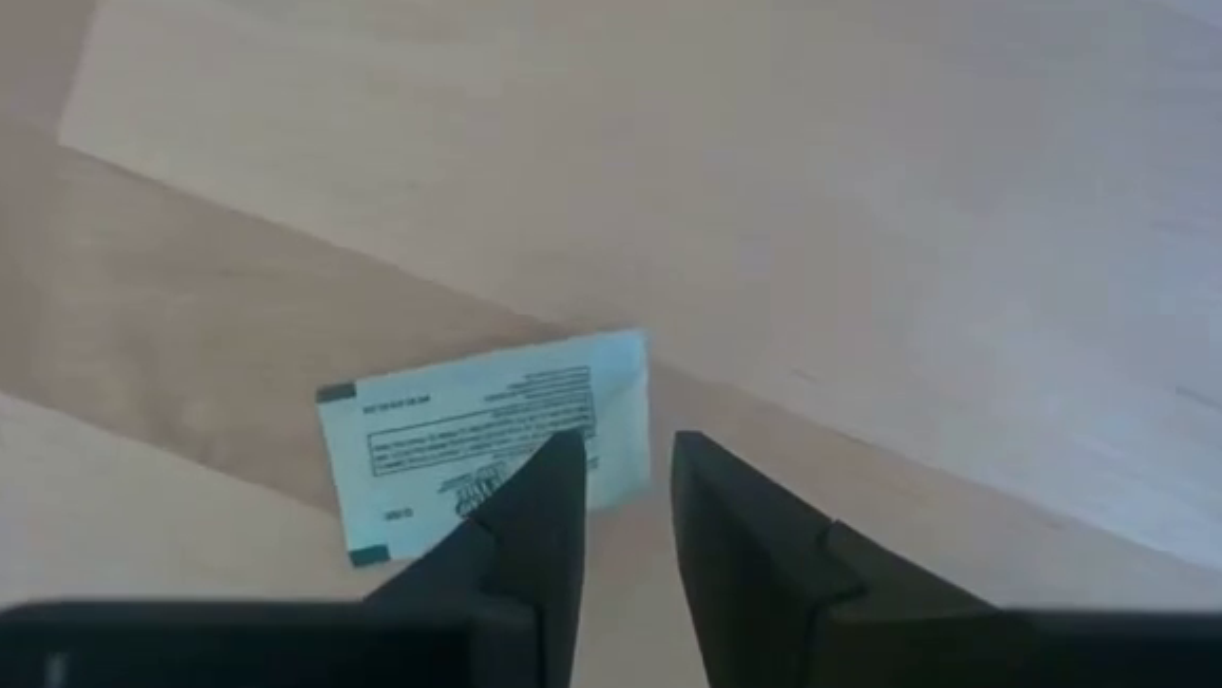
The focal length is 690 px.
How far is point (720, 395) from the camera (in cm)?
11.9
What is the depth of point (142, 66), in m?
0.124
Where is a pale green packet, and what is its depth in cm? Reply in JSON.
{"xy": [433, 429], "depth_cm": 12.1}
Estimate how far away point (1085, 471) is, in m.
0.116
